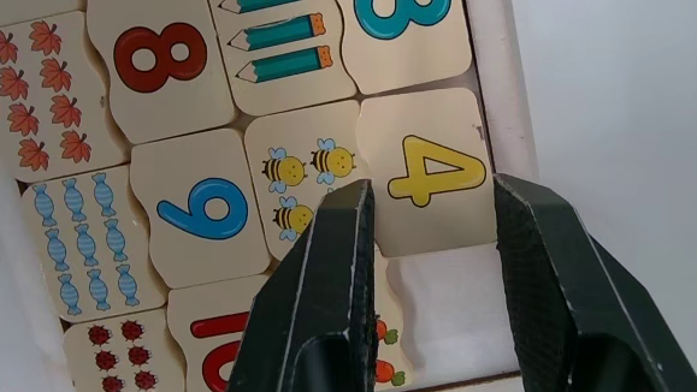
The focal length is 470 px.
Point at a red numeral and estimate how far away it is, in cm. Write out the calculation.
Pixel: (137, 39)
Endpoints: (115, 63), (205, 53)
Span in the image = √((205 - 115)² + (63 - 53)²) = 91 px
Real span ≈ 2.1 cm
Distance = focal length × real span / span in the image = 470 × 2.1 / 91 = 10.8 cm
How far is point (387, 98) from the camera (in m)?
0.104
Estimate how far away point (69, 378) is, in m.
0.121
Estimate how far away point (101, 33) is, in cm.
10.4
